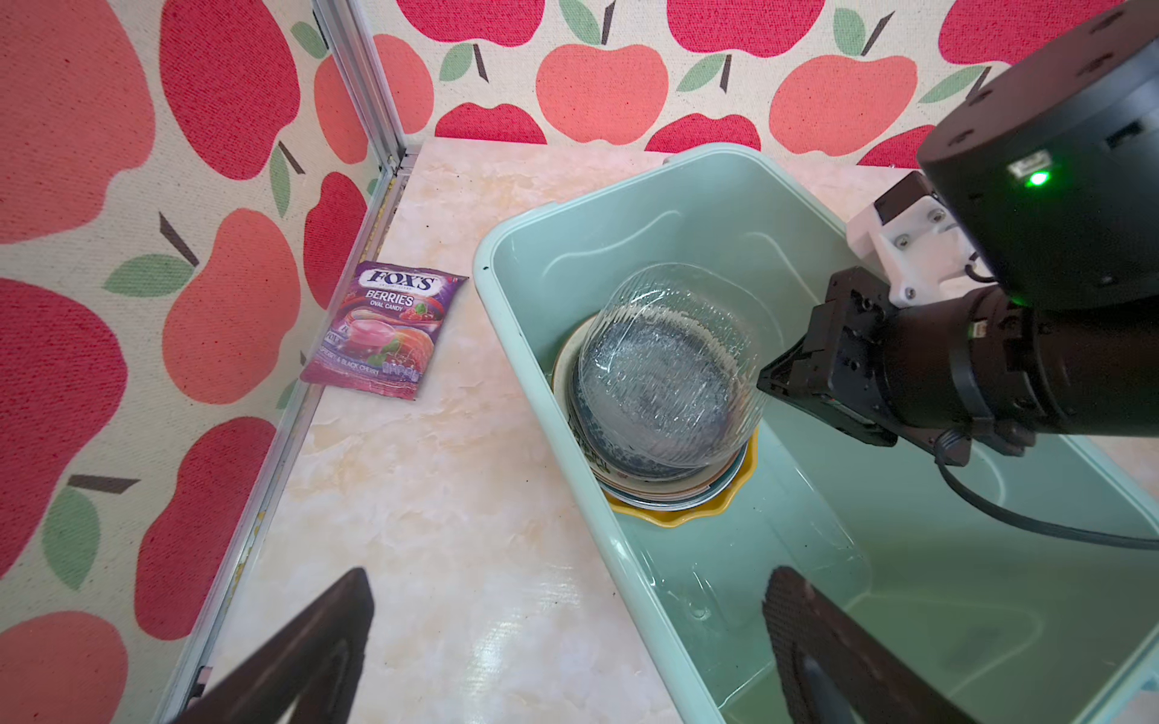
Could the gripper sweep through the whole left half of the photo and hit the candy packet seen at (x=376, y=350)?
yes
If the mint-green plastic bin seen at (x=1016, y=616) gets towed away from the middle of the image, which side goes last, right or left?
left
